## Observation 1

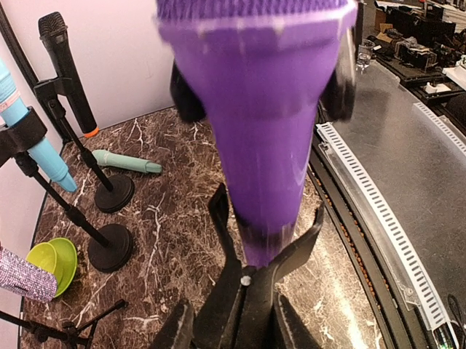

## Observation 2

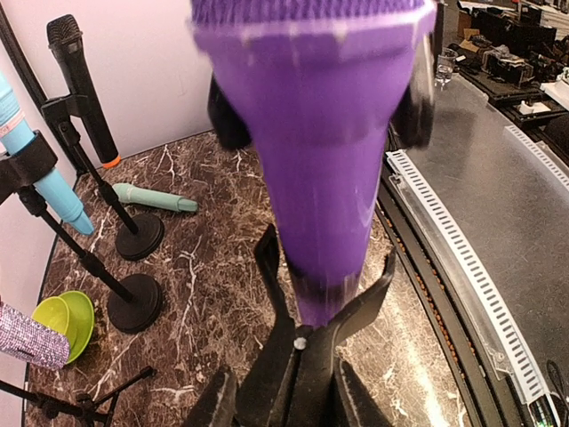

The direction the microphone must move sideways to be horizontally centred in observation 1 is right.
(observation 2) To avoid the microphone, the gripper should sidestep right.
